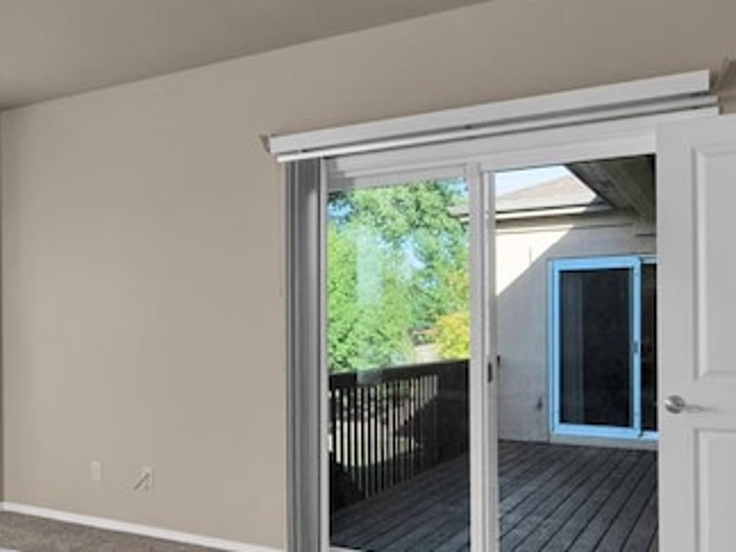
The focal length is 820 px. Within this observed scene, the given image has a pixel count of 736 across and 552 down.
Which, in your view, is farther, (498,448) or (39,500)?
(39,500)

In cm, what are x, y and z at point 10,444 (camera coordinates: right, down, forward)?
(-237, 111, 506)

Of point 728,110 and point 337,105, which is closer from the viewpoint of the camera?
point 728,110

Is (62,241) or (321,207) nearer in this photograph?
(321,207)

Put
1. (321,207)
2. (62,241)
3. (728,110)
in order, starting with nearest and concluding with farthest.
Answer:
(728,110), (321,207), (62,241)

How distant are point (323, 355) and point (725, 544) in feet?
6.24

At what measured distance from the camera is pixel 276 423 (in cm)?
423

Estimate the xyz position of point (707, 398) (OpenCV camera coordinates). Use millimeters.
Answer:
(1259, 476, 3336)

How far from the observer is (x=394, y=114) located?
409 centimetres

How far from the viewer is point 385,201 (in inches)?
167

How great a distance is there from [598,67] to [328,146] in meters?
1.23

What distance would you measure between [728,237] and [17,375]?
13.4 feet

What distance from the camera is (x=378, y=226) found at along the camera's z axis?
4.23 m

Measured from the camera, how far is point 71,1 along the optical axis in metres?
3.55

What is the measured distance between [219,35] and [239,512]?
2.49 meters

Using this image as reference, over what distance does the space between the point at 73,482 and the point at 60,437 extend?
30cm

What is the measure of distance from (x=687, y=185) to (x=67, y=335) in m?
3.49

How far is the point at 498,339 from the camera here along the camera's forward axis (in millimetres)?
3957

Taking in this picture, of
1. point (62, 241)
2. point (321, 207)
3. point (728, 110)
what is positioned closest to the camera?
point (728, 110)

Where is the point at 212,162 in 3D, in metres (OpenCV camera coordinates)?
(-0.87, -0.63, 4.49)

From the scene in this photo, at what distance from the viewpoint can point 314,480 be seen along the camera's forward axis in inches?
162

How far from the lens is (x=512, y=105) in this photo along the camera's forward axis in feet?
12.2

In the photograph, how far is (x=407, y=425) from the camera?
417 centimetres
